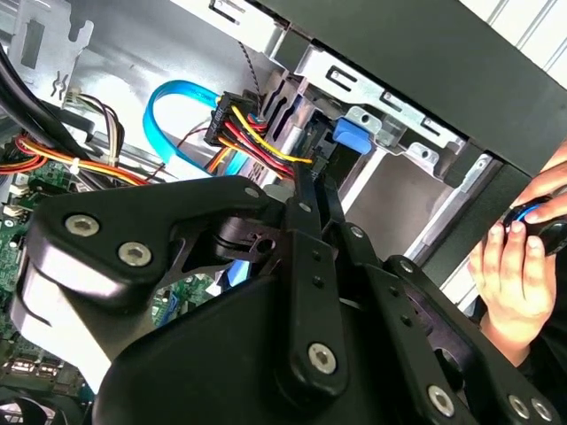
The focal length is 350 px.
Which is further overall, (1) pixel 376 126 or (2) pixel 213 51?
(2) pixel 213 51

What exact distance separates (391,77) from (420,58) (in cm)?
1.2

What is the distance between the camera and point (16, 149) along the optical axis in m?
0.253

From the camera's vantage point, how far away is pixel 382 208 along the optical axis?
24.8cm

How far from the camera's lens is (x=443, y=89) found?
0.134m

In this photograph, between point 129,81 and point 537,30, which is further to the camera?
point 537,30

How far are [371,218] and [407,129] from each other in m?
0.108

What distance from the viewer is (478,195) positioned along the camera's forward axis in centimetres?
16.1

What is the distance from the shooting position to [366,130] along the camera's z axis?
154mm

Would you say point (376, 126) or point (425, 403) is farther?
point (376, 126)

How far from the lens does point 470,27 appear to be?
12.5 centimetres

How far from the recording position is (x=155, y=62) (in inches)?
10.53

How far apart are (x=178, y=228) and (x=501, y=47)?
13.3cm

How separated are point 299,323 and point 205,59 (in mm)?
254

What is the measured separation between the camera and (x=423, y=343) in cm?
7.8

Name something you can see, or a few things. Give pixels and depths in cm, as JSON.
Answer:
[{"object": "blue bracket", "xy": [351, 137], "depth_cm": 14.8}]

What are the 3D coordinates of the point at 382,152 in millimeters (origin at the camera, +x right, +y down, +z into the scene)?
(46, -27, 163)

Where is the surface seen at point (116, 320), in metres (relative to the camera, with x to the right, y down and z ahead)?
(-0.033, 0.022, 0.069)
